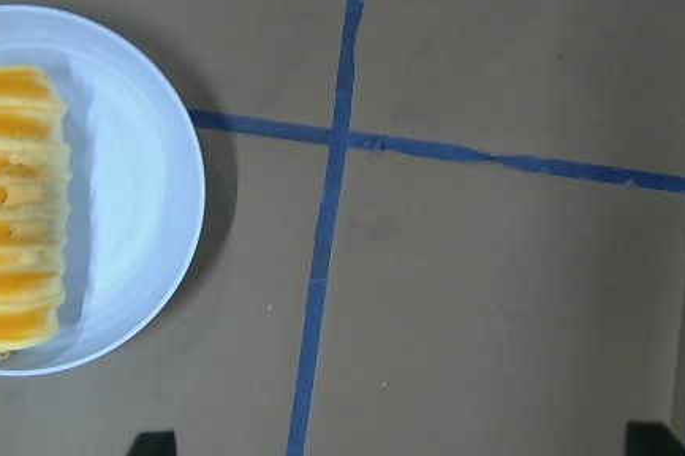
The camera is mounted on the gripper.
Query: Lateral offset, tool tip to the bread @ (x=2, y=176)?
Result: Should be 7.3 in to the left.
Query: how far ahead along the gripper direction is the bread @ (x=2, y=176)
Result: 8.7 in or so.
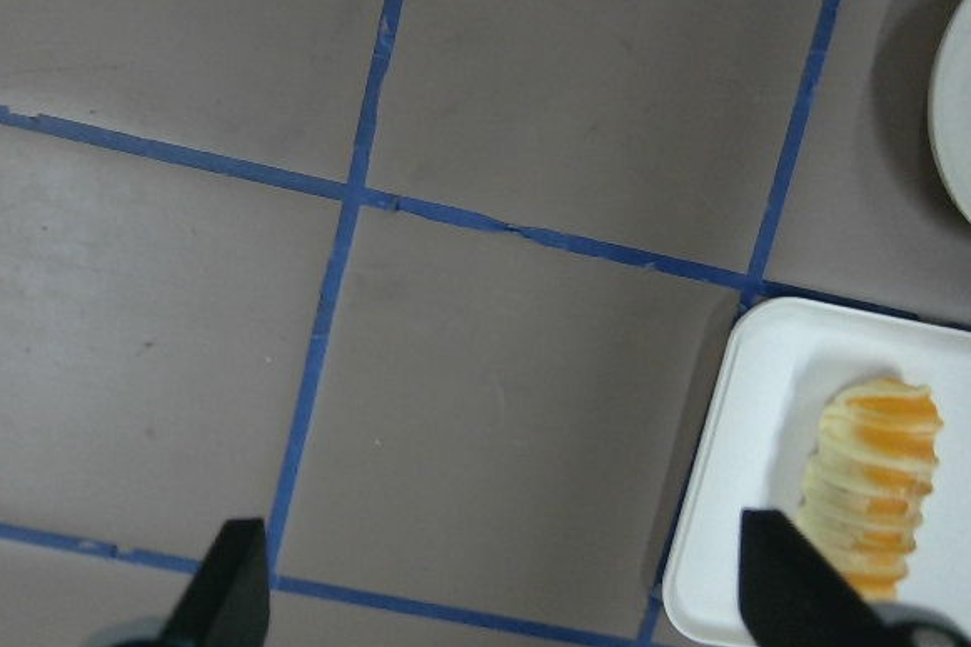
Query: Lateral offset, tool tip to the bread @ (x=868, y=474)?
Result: Should be 8.9 in to the right.
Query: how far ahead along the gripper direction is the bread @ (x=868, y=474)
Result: 10.4 in or so.
